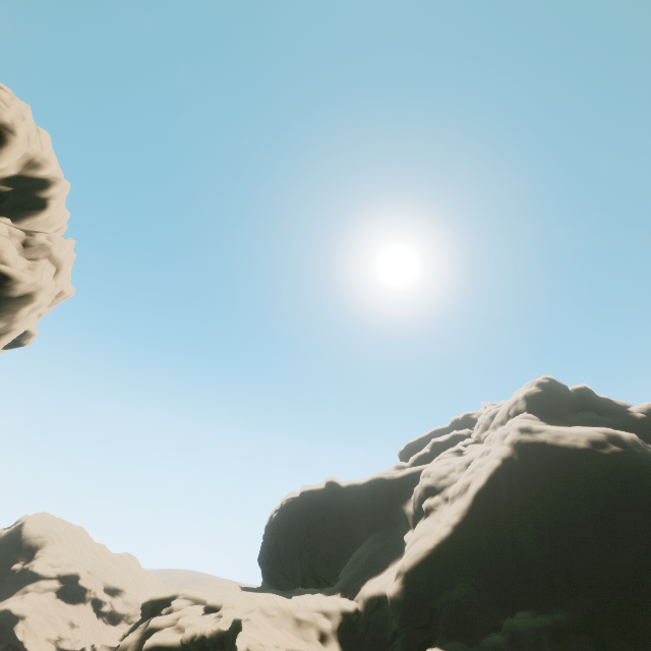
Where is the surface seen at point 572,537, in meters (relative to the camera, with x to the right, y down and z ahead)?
(16.39, 14.09, 21.62)

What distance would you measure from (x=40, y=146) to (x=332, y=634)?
41.9 metres

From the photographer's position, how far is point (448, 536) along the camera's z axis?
2444 centimetres

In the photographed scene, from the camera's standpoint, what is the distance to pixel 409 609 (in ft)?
70.5

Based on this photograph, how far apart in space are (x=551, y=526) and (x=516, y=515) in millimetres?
2489

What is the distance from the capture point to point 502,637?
59.2 feet

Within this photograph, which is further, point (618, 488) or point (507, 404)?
point (507, 404)

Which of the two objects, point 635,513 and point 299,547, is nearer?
point 635,513

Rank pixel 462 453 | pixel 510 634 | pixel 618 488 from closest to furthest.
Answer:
pixel 510 634, pixel 618 488, pixel 462 453

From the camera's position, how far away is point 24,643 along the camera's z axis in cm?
5184

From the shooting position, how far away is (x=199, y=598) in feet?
94.4

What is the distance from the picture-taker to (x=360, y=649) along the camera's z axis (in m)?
22.5

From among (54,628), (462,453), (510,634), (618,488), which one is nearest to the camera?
(510,634)

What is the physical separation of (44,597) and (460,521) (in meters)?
79.8

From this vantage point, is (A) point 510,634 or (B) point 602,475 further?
(B) point 602,475

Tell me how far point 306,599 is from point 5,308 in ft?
104

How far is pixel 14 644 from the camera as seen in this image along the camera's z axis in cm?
5356

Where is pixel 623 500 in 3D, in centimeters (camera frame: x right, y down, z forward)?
(1995, 1177, 2183)

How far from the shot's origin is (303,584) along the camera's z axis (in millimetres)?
39219

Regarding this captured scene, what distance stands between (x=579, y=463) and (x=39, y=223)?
159 feet

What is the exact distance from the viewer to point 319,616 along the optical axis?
23078 mm

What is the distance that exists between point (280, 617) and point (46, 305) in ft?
98.4

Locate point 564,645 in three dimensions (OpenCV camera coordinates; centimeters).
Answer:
(1286, 1725, 1755)
